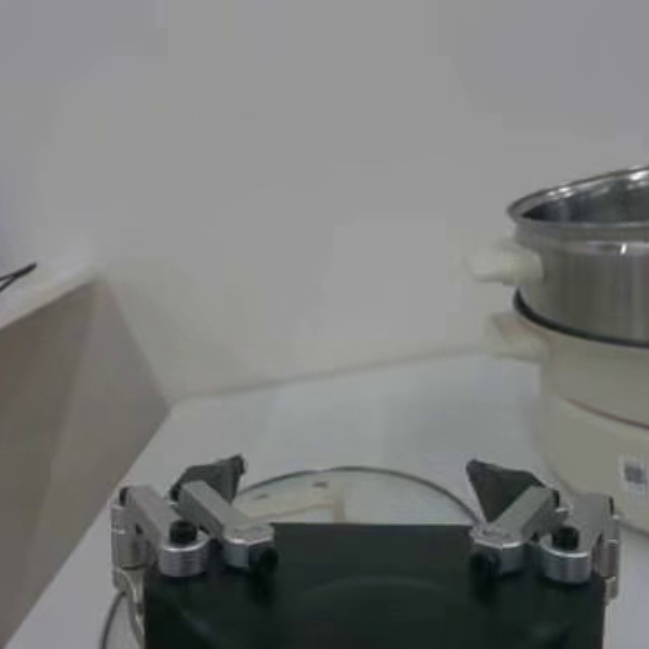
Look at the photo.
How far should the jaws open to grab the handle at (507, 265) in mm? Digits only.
51
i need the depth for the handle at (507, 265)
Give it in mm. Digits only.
412
